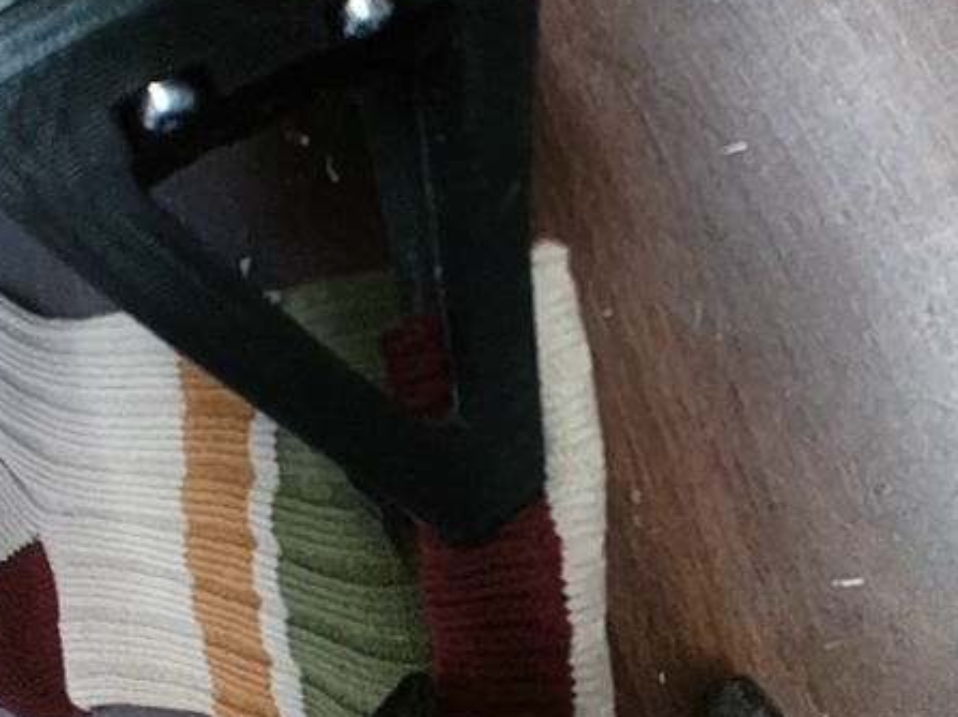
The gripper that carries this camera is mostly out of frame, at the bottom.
Query: To point the jaws dead-on at the sock near (153, 550), how much should they move horizontally and vertically in the gripper's own frame?
(1) right by 0.080 m; up by 0.001 m
(2) left by 0.080 m; up by 0.001 m
Result: (2)
Query: Question for the scene: gripper goes 0.063 m ahead in its facing direction — is the sock near (153, 550) still beyond it?
(1) No
(2) Yes
Result: (1)
